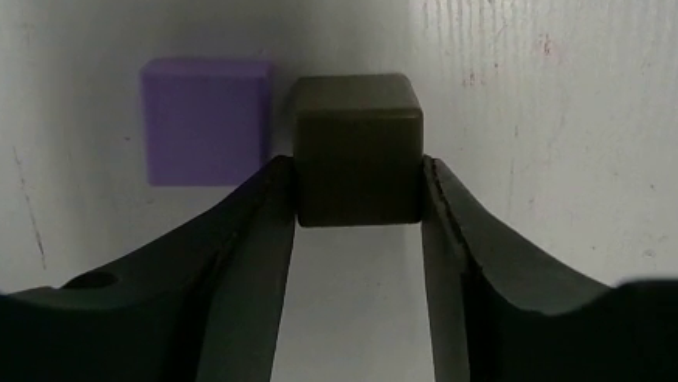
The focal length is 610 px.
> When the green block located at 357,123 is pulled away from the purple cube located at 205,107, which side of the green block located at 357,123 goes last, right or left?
left
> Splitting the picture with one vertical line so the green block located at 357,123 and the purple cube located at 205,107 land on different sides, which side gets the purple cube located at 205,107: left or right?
left
